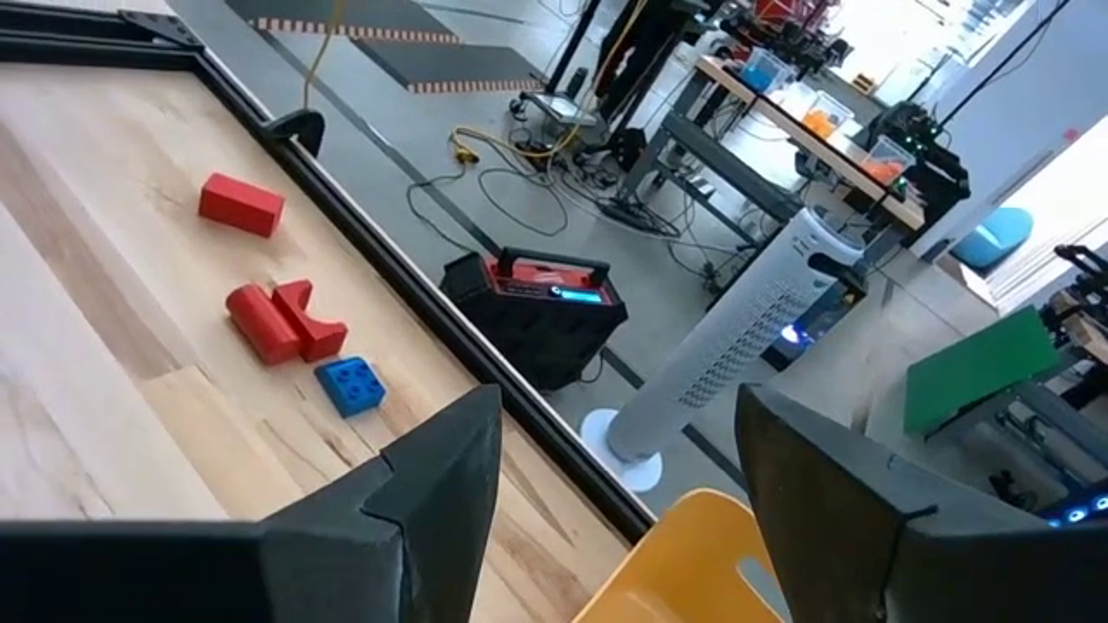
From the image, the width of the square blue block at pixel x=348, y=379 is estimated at three centimetres.
